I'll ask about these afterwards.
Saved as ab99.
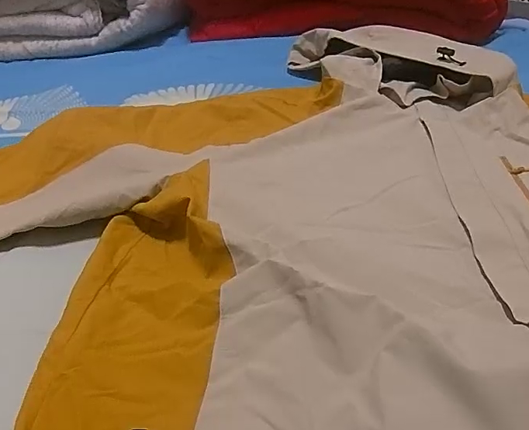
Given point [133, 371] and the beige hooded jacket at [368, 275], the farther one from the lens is the beige hooded jacket at [368, 275].
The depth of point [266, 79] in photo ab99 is 33.9 inches.
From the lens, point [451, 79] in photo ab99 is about 27.6 inches away.
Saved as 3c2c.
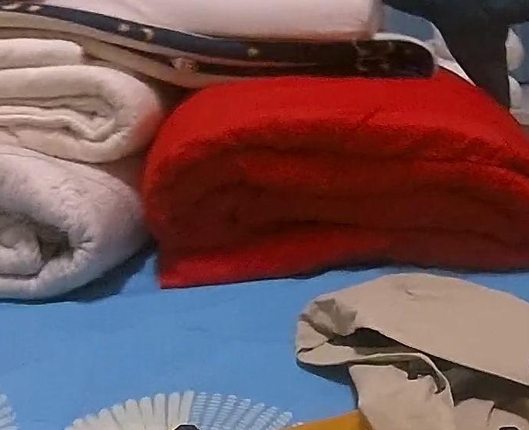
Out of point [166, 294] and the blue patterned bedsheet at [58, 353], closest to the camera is the blue patterned bedsheet at [58, 353].
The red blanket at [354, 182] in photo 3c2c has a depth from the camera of 28.4 inches.
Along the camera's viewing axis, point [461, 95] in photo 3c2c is 30.9 inches out.
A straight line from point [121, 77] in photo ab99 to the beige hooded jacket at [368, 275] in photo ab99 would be 25.6 inches long.
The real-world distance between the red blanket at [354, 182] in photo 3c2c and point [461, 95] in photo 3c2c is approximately 8.8 inches.
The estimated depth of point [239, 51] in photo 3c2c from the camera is 31.9 inches.
